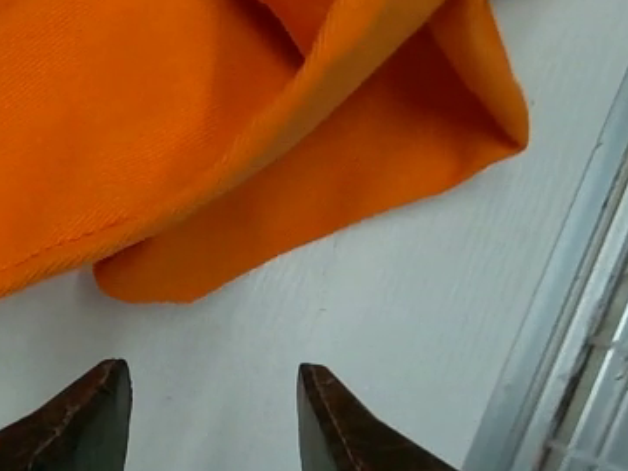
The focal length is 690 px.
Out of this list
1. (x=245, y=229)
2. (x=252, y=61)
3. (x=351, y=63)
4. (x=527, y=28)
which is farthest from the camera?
(x=527, y=28)

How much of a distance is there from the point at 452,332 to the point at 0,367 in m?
0.181

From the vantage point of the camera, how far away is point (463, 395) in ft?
0.973

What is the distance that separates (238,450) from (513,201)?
155mm

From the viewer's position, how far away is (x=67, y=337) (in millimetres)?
241

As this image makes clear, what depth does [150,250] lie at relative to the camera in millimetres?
227

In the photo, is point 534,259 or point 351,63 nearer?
point 351,63

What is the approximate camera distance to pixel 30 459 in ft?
0.274

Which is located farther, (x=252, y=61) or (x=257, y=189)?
(x=257, y=189)

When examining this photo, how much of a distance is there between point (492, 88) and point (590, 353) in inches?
5.85

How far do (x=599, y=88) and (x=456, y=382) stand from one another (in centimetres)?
14.0

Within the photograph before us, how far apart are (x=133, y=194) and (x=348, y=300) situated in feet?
0.423

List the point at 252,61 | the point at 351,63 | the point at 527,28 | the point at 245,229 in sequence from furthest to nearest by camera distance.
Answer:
1. the point at 527,28
2. the point at 245,229
3. the point at 252,61
4. the point at 351,63

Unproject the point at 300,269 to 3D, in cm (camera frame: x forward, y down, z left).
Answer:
(27.1, 1.4, 0.5)

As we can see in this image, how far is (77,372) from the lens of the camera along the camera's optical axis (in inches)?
9.57

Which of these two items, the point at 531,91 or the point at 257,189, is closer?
the point at 257,189

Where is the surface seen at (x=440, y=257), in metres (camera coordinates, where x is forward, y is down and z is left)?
(0.291, 0.009, -0.052)

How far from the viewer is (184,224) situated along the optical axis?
0.230 m

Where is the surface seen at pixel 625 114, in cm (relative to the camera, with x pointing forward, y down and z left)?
(32.0, -5.2, -13.5)

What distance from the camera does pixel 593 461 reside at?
12.74 inches

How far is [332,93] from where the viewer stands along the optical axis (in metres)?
0.175

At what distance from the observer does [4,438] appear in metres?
0.093
